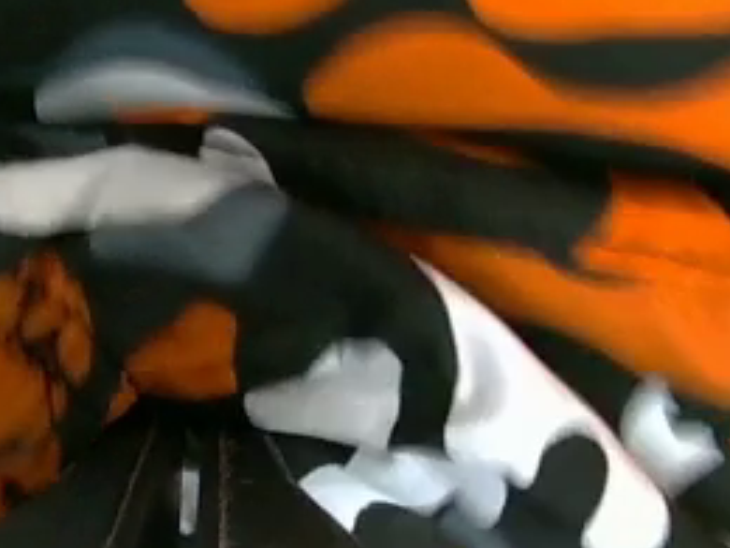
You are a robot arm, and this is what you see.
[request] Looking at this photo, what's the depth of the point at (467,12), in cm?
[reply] Estimated at 11.1cm.
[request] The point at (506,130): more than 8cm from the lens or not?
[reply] Yes.
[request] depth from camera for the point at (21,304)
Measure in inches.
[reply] 4.7in.
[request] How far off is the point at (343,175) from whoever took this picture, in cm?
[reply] Depth: 12.7cm.
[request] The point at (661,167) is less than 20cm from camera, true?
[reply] Yes.
